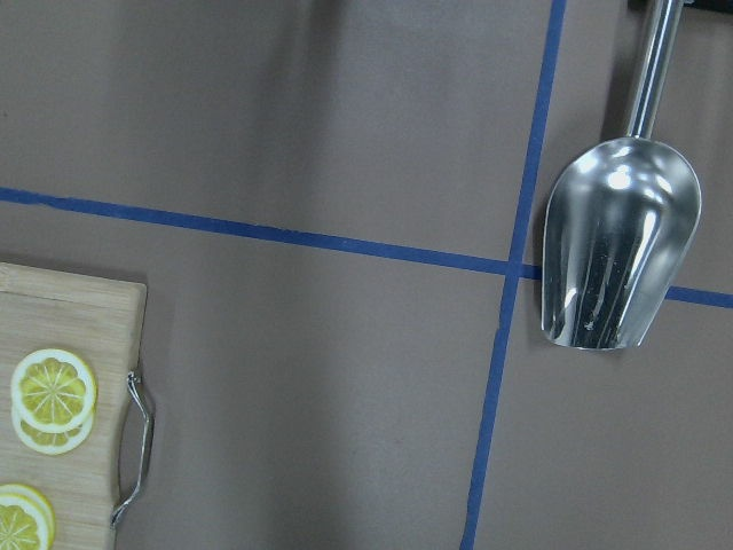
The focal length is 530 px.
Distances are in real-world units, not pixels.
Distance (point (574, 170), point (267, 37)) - 23.0 cm
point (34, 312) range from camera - 37.1 cm
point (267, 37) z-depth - 37.6 cm
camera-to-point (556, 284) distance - 35.7 cm
